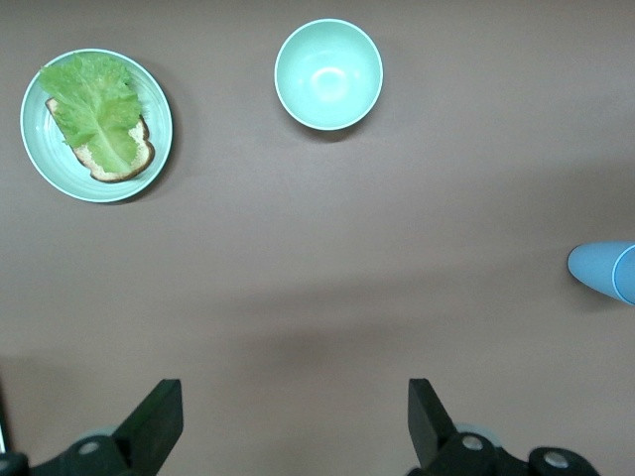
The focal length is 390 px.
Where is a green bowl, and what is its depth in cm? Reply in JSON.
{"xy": [329, 69], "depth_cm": 50.8}
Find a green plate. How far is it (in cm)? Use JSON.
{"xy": [54, 159], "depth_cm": 51.8}
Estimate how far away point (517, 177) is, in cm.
53.8
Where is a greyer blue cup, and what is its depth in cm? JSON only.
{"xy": [602, 265], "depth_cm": 46.6}
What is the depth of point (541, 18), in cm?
51.6
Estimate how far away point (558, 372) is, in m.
0.570
